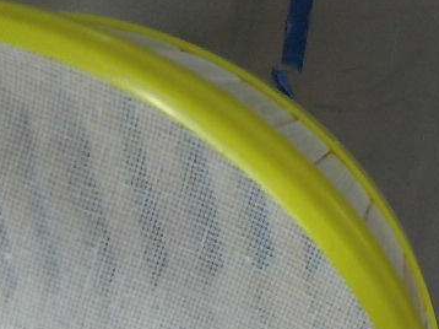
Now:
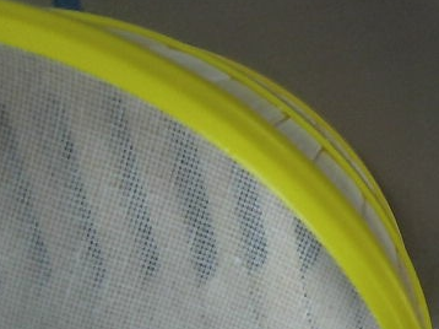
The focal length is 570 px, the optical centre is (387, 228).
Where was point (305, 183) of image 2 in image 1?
moved
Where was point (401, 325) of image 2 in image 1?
moved
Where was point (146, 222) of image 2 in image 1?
moved
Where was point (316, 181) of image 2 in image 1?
moved
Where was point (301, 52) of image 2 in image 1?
out of view
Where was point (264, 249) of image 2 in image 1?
moved
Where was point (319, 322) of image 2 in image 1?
moved
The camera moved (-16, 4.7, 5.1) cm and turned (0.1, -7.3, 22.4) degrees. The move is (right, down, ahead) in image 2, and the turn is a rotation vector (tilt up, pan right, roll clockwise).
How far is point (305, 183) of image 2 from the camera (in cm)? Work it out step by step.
Same point in image 1: it moved, so can't triangulate
Depth ~ 11.2 cm
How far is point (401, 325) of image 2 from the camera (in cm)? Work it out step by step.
Same point in image 1: it moved, so can't triangulate
Depth ~ 12.0 cm
